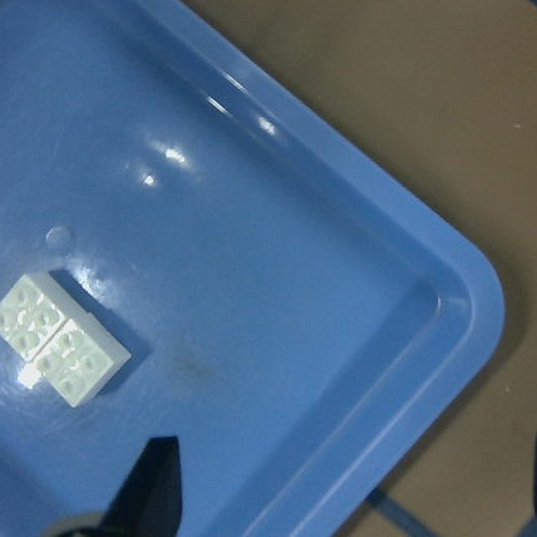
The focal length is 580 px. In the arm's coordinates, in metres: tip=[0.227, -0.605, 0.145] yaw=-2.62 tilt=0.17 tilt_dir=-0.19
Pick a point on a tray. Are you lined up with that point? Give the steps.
Tray: at (301, 314)
Where the gripper would land: (372, 343)
Error right in the image ≈ -0.039 m
Error up in the image ≈ 0.015 m
Image right, in the arm's axes = (cos(yaw), sin(yaw)) = (cos(-2.62), sin(-2.62)) = (-0.867, -0.498)
Image up, in the arm's axes = (-sin(yaw), cos(yaw)) = (0.498, -0.867)
Move = error right × image right + error up × image up = -0.039 × (-0.867, -0.498) + 0.015 × (0.498, -0.867) = (0.041, 0.006) m
Goal = tip + move = (0.227, -0.605) + (0.041, 0.006) = (0.268, -0.599) m
Length of the move = √(0.041² + 0.006²) = 0.041 m
Lined up (within 0.02 m)? 0.041 ≥ 0.02, so no
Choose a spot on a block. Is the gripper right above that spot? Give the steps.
Block: at (80, 358)
Where the gripper would land: (372, 343)
Error right in the image ≈ -0.157 m
Error up in the image ≈ -0.006 m
Image right, in the arm's axes = (cos(yaw), sin(yaw)) = (cos(-2.62), sin(-2.62)) = (-0.867, -0.498)
Image up, in the arm's axes = (-sin(yaw), cos(yaw)) = (0.498, -0.867)
Move = error right × image right + error up × image up = -0.157 × (-0.867, -0.498) + (-0.006) × (0.498, -0.867) = (0.133, 0.083) m
Goal = tip + move = (0.227, -0.605) + (0.133, 0.083) = (0.360, -0.522) m
Length of the move = √(0.133² + 0.083²) = 0.157 m
Lined up (within 0.02 m)? 0.157 ≥ 0.02, so no
